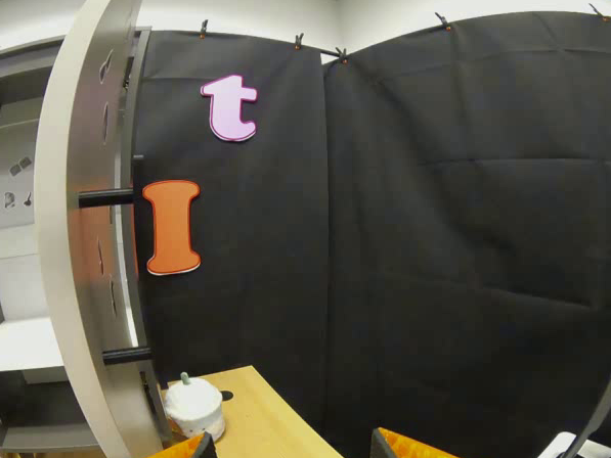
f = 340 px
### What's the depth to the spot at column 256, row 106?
119.4 centimetres.

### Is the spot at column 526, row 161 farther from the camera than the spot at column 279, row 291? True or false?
False.

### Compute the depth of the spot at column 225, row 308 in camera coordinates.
111.2 centimetres.

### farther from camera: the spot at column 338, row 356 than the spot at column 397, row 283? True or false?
True.

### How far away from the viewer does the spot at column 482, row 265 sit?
80.5 centimetres.

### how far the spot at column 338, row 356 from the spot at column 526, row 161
107.1 centimetres.

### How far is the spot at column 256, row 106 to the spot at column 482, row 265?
100.7 centimetres.

